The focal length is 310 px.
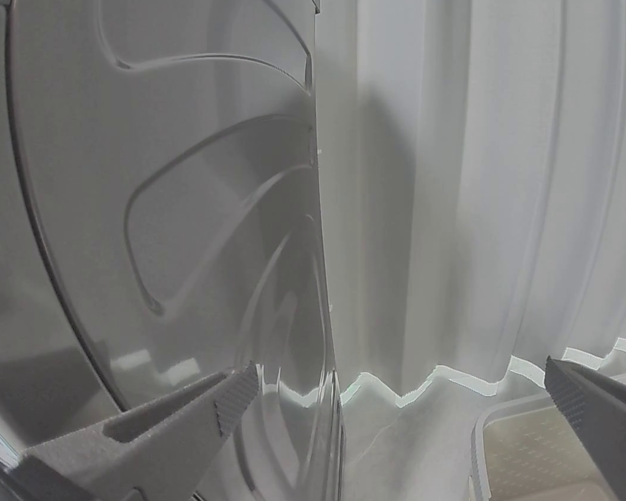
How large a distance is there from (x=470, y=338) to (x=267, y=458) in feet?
2.19

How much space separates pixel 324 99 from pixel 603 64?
22.05 inches

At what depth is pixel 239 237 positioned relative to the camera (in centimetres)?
17.3

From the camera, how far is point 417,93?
44.4 centimetres

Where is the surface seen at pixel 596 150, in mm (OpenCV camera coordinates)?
(561, -192, 428)

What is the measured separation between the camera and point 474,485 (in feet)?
0.85

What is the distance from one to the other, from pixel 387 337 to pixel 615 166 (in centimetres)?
63.3

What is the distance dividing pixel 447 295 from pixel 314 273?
0.44 m

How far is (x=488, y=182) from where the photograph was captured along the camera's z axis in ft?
1.77

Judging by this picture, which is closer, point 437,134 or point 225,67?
point 225,67

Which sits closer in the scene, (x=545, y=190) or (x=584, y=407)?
(x=584, y=407)

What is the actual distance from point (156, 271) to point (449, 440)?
2.452ft

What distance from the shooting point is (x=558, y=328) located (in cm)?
61.1

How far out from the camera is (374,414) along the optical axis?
716 millimetres

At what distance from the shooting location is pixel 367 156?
1.848 feet

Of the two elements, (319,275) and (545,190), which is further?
(545,190)

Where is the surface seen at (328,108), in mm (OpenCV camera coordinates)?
(18, -239, 491)

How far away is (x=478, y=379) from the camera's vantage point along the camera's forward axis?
0.73 metres

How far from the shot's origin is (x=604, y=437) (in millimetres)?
52

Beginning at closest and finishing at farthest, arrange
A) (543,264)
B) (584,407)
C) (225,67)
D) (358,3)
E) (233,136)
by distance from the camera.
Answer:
(584,407), (225,67), (233,136), (358,3), (543,264)

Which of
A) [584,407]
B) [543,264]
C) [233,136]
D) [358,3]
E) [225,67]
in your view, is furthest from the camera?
[543,264]

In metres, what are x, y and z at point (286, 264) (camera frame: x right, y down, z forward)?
(-0.022, 0.011, 0.260)

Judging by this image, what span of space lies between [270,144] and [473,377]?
2.687 feet
